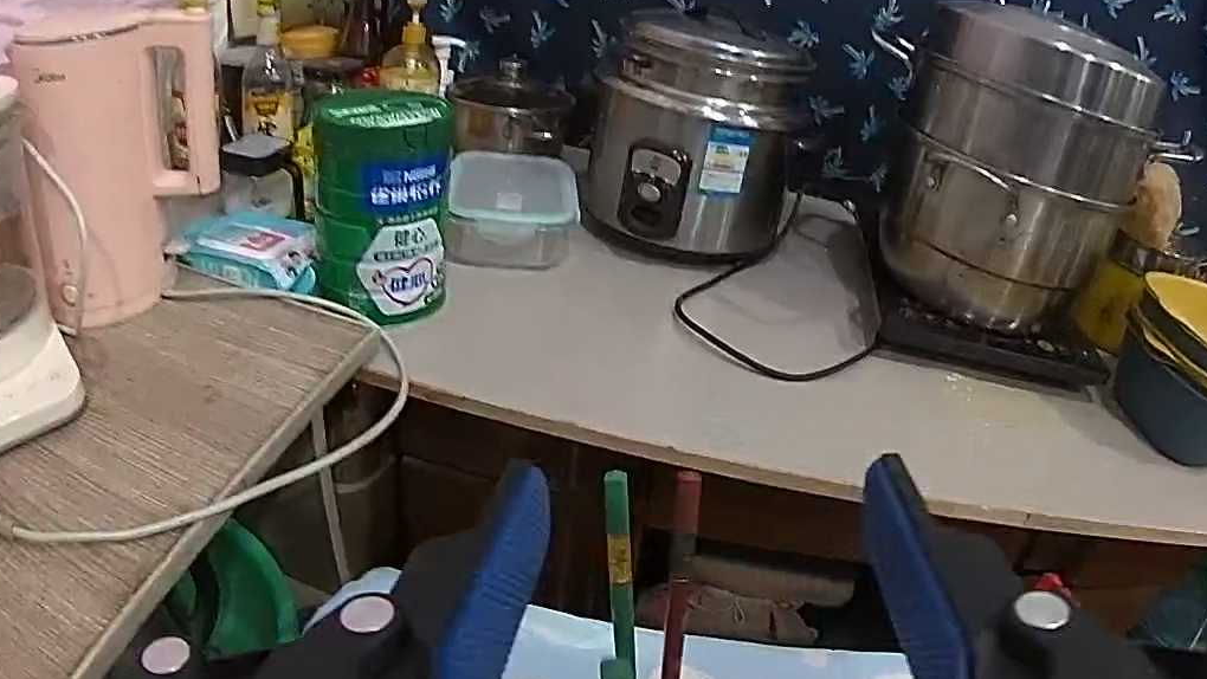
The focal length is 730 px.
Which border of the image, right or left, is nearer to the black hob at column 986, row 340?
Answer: Right
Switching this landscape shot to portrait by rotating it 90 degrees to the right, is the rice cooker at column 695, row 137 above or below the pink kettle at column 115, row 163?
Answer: Below
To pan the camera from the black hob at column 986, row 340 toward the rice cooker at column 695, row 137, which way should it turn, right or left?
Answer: Left
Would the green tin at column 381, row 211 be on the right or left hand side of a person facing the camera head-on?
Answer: Right
